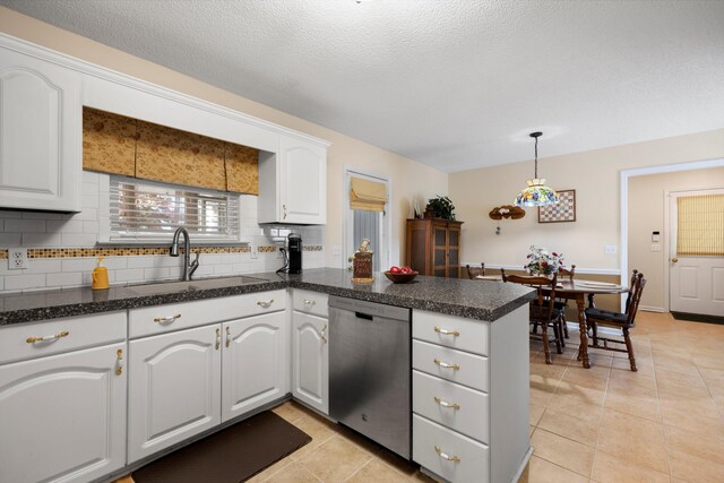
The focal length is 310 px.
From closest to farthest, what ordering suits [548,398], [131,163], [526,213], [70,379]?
[70,379] < [131,163] < [548,398] < [526,213]

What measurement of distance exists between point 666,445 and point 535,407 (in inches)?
27.3

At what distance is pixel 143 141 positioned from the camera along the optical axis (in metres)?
2.09

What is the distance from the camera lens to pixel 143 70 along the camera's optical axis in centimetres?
218

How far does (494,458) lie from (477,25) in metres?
2.27

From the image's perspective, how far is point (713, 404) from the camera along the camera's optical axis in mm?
2295

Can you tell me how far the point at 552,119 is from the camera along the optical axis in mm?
3232

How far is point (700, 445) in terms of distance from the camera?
72.8 inches

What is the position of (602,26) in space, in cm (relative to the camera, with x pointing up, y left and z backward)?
(127, -142, -184)

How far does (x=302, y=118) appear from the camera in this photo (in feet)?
10.4

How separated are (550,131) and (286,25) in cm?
314

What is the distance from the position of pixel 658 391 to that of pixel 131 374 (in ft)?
12.1

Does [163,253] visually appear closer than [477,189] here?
Yes

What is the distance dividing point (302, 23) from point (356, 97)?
982 millimetres

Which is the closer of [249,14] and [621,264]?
[249,14]

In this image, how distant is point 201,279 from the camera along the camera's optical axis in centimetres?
231

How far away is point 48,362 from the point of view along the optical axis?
4.40 ft

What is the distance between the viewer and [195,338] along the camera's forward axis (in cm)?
179

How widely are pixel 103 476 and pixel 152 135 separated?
1976 millimetres

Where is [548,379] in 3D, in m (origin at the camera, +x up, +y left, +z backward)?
(-1.21, -1.64, -2.75)

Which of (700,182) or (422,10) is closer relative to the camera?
(422,10)

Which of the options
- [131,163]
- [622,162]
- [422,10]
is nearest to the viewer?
[422,10]

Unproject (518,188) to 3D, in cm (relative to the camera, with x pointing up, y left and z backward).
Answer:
(84, -247, -492)
